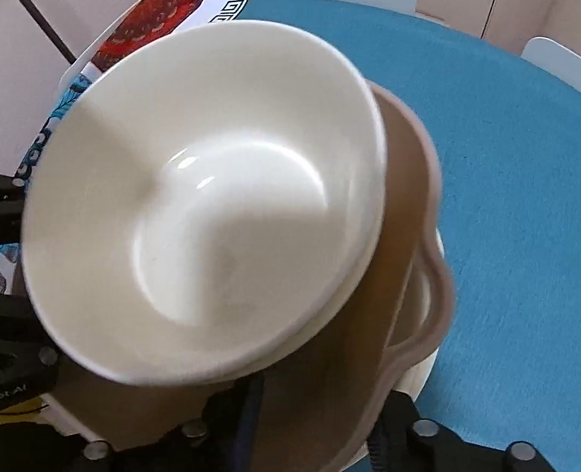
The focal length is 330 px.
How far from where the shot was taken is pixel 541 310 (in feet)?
0.513

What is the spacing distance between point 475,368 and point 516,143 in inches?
6.25

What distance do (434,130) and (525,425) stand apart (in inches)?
7.74

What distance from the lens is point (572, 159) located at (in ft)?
0.601

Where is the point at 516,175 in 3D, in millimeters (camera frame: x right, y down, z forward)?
(150, -46, 186)

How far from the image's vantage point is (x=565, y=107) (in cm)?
19.8

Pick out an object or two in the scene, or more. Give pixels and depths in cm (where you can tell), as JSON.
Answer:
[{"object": "tan scalloped plate", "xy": [409, 237]}, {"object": "blue tablecloth", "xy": [550, 237], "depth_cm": 17.0}]

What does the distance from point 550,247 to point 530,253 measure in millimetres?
19

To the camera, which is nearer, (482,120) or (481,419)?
(481,419)

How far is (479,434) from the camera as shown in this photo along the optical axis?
13.9 cm

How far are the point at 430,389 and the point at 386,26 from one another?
28.5 cm

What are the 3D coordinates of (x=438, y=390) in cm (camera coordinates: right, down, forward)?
(7.9, 8.1, 15.2)

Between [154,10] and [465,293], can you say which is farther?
[154,10]

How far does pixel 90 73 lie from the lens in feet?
0.878

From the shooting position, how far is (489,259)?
0.172 meters

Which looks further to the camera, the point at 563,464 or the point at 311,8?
the point at 311,8

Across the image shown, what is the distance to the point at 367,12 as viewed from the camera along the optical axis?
0.838 feet

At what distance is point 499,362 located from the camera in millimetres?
151
